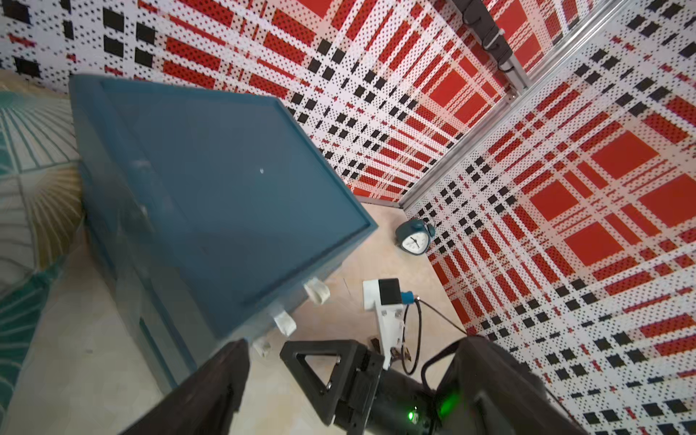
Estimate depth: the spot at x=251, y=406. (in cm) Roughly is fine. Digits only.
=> 30
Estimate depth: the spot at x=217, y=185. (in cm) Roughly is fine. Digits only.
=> 19
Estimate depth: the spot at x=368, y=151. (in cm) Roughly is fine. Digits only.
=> 66
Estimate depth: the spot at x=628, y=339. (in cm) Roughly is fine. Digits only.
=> 49
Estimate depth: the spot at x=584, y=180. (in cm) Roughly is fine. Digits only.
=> 55
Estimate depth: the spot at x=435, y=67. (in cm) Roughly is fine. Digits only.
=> 52
